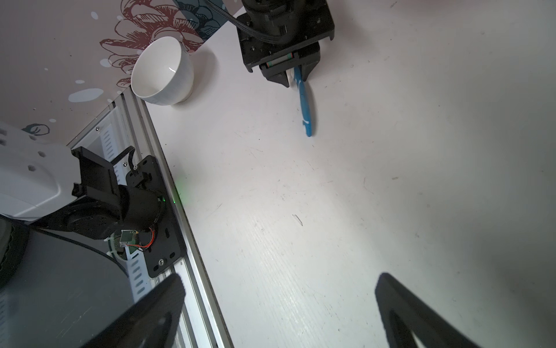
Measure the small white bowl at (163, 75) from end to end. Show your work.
Physical size ≈ 12.1 cm
Edges: (162, 37), (162, 105)
Size in the image = 105 − 37 = 68 px
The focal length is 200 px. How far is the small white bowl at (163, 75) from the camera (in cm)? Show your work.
Depth = focal length × physical size / size in the image = 200 × 12.1 / 68 = 35.6 cm
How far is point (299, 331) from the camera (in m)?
0.235
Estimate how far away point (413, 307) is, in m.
0.071
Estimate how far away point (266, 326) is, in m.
0.248
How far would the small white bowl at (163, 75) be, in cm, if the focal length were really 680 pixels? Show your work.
Depth = focal length × physical size / size in the image = 680 × 12.1 / 68 = 121.0 cm
